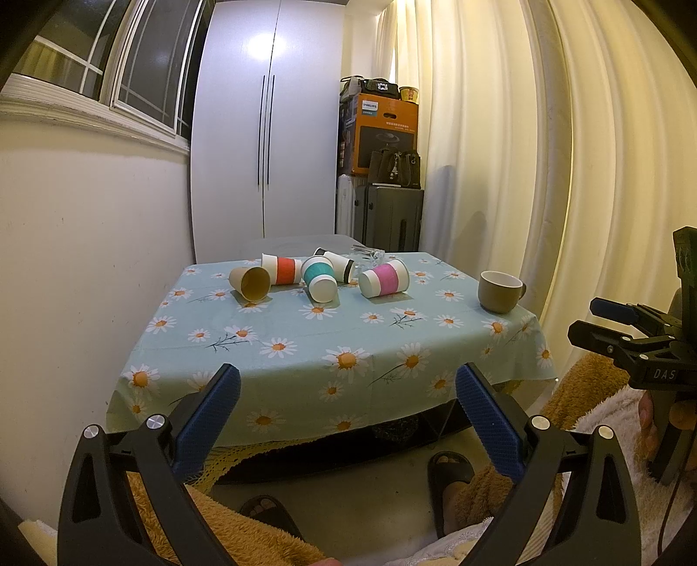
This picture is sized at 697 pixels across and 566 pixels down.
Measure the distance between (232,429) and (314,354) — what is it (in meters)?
0.18

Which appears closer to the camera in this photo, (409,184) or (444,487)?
(444,487)

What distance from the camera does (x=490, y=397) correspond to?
8.2 centimetres

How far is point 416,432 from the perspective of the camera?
62.4cm

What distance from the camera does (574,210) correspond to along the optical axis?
67.7 centimetres

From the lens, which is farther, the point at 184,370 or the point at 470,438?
the point at 470,438

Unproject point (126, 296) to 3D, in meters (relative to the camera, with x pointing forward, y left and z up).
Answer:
(0.726, 0.804, -0.018)

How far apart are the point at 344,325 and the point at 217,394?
1.210 ft

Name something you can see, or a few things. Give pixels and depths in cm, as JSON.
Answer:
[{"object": "table", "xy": [304, 392], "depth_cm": 35.6}, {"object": "plain brown cup", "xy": [250, 283], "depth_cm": 51.2}, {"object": "pink-banded cup", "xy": [384, 278], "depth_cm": 54.5}, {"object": "black-banded cup", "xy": [340, 265], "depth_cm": 60.6}, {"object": "teal-banded cup", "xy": [320, 278], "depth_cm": 50.8}, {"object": "red-banded cup", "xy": [282, 269], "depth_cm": 57.4}]

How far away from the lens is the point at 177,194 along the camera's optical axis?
1311 mm

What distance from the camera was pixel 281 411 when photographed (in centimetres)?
35.7

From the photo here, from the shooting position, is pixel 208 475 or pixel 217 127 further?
pixel 217 127

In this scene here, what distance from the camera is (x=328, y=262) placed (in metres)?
0.57

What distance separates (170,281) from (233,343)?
1154 millimetres

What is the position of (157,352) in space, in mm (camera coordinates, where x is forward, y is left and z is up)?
(332, 297, -95)

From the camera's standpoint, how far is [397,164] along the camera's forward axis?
1375 millimetres

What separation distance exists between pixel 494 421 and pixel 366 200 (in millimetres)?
1511

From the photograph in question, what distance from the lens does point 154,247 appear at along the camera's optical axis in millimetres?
1008
